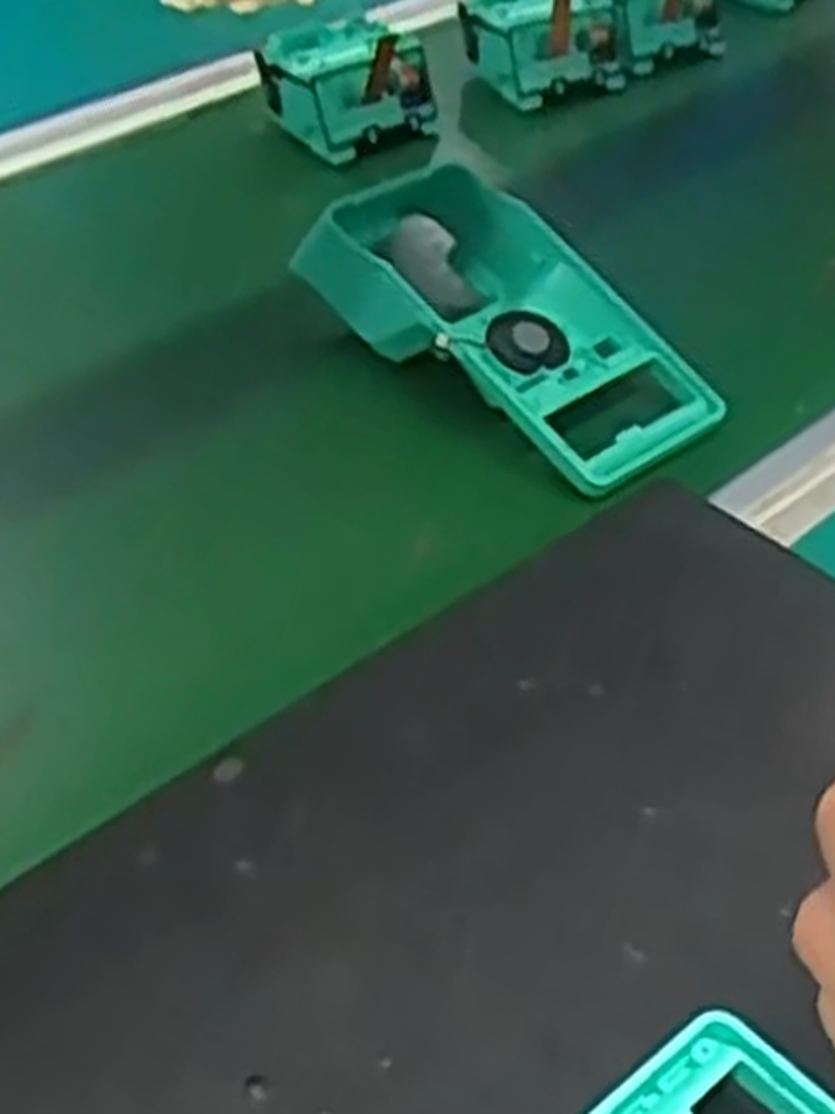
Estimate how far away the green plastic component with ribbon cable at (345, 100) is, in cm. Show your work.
Edge pixels: (269, 109), (428, 65)
Actual size ≈ 8.7 cm
Size in pixels = sqrt((428 - 269)^2 + (109 - 65)^2) = 165 px
Focal length ≈ 1410 px
Depth = focal length * actual size / size in pixels = 1410 * 8.7 / 165 = 74.3 cm
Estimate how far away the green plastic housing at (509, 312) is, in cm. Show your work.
Edge pixels: (364, 189), (648, 470)
Actual size ≈ 16.5 cm
Size in pixels = sqrt((648 - 364)^2 + (470 - 189)^2) = 400 px
Depth = focal length * actual size / size in pixels = 1410 * 16.5 / 400 = 58.2 cm
